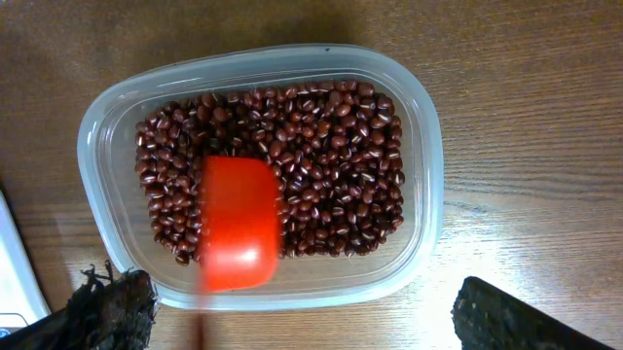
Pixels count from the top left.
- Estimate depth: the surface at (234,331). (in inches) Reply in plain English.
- From the viewpoint of this photo, the surface at (234,331) is 10.1 in away.
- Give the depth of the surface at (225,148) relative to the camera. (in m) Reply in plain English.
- Looking through the camera, the surface at (225,148) is about 0.161 m away.
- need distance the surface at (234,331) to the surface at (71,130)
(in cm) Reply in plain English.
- A string stretched from the surface at (234,331) to the surface at (71,130) would measure 19.4 cm.
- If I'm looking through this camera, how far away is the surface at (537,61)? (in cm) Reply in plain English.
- The estimated depth of the surface at (537,61) from the camera is 18.1 cm.
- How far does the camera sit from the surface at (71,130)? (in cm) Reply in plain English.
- The estimated depth of the surface at (71,130) from the camera is 21.9 cm.
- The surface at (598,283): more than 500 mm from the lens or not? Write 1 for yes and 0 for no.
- 0
